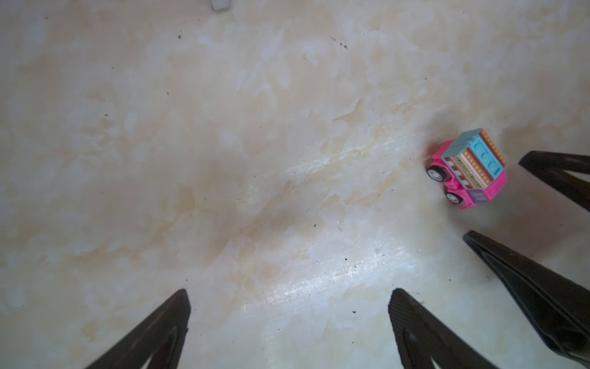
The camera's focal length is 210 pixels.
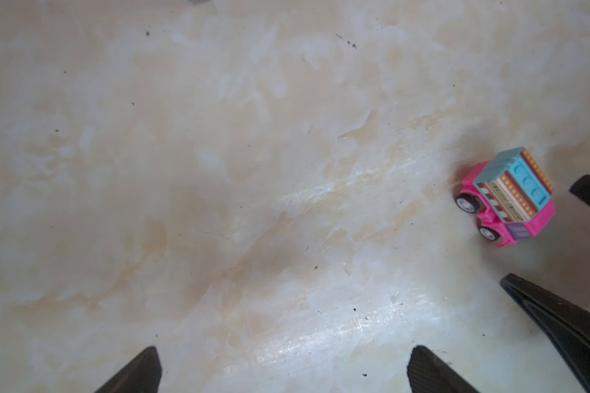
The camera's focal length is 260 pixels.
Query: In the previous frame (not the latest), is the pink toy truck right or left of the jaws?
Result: right
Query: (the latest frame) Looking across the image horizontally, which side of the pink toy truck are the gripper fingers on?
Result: left
